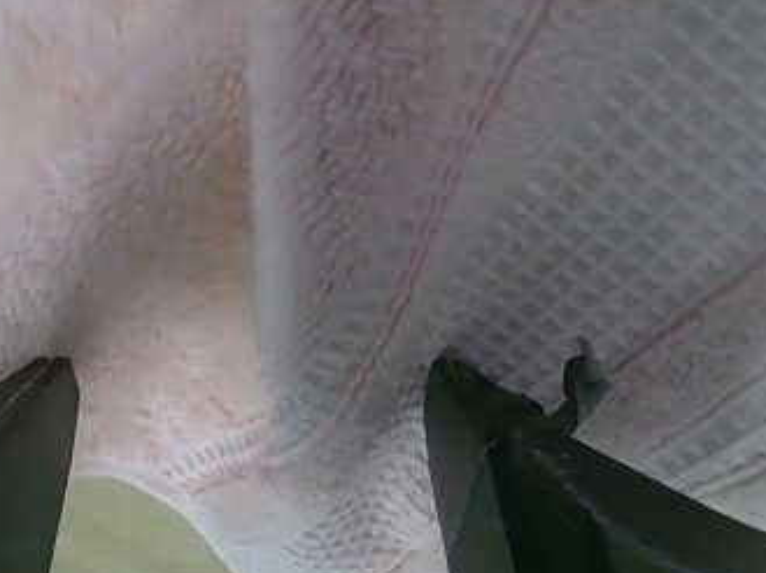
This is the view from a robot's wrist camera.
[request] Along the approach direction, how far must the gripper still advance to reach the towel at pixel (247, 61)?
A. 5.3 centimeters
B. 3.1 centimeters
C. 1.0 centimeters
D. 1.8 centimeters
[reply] B. 3.1 centimeters
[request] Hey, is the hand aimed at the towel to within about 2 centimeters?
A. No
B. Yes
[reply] A. No
